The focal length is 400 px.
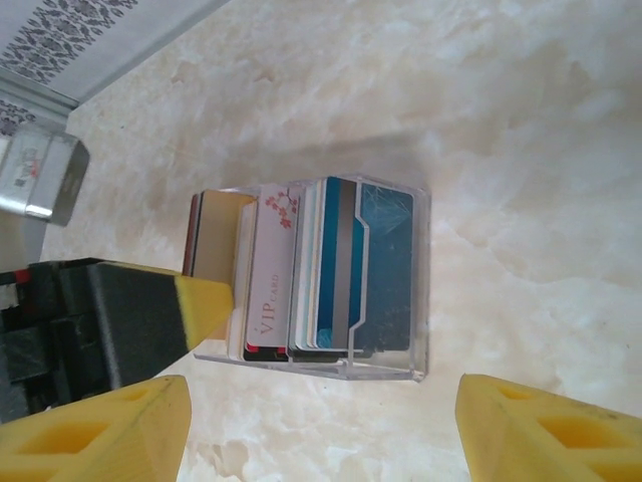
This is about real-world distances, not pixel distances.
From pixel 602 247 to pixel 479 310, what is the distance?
0.060 metres

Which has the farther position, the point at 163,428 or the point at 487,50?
the point at 487,50

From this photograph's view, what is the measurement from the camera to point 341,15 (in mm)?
300

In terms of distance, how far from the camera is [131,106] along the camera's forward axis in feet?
1.694

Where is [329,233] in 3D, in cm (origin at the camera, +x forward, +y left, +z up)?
(19.7, -0.4, 0.6)

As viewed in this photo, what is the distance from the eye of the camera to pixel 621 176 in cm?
17.1

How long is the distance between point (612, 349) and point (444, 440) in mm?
87

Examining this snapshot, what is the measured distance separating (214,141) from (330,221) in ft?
0.744

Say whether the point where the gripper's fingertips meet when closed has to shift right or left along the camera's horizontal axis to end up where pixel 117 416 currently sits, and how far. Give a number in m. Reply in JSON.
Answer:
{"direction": "left", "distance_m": 0.037}

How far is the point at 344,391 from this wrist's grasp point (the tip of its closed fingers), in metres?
0.154

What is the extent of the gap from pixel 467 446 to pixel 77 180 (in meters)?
0.196

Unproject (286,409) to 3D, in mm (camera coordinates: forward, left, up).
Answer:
(263, 23, -109)

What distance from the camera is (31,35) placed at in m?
0.554

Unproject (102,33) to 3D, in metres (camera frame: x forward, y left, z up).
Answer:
(0.531, 0.297, 0.288)

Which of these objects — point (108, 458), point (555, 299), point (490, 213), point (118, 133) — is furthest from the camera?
point (118, 133)

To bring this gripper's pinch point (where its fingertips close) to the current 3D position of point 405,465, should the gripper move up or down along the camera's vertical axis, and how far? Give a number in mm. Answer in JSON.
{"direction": "down", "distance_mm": 80}

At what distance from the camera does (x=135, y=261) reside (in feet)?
1.408

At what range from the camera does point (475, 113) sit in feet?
0.716

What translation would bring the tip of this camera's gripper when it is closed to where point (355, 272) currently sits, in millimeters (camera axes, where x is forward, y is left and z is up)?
(104, -17, 22)

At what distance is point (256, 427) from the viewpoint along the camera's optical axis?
276 mm

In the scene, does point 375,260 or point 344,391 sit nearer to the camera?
point 375,260

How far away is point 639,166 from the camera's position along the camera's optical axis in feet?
0.551

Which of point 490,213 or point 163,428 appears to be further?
point 490,213

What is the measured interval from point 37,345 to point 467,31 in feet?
0.881

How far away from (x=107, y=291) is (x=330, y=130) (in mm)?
185

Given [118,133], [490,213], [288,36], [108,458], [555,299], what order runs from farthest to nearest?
1. [118,133]
2. [288,36]
3. [490,213]
4. [555,299]
5. [108,458]

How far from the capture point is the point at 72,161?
182 millimetres
